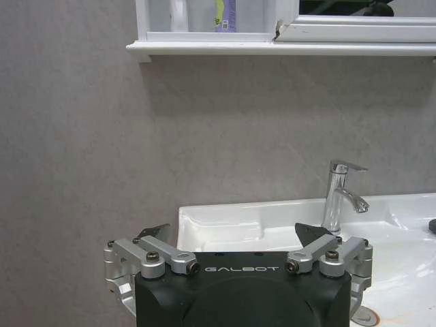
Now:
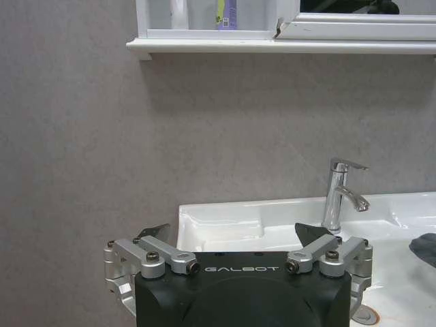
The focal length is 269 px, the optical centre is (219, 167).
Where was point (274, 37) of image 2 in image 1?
[273, 39]
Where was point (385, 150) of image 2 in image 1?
[385, 151]
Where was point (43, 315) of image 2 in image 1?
[43, 316]
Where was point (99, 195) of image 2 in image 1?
[98, 196]
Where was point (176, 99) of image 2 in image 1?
[176, 100]
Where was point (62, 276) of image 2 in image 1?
[62, 278]
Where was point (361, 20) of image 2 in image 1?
[360, 22]
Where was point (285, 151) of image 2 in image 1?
[285, 153]
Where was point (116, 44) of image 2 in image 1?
[116, 46]
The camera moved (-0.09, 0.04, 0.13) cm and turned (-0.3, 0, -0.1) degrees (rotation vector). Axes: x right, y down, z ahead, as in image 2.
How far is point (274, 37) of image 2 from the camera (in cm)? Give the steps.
Match in image 1: (273, 39)
Lens distortion: small
With the camera's turn undone = (273, 39) rotated by (0.3, 0, 0.1) degrees = (273, 37)
Shift in x = 273 − 274 = -1 px, too small to triangulate
Estimated depth ≈ 54.2 cm
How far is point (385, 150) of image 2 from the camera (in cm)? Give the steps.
Match in image 1: (385, 151)
Lens distortion: small
With the camera's turn undone = (385, 151) rotated by (0.3, 0, 0.1) degrees = (385, 150)
Shift in x = 385 − 385 = 0 px, too small to triangulate
Estimated depth ≈ 74.3 cm
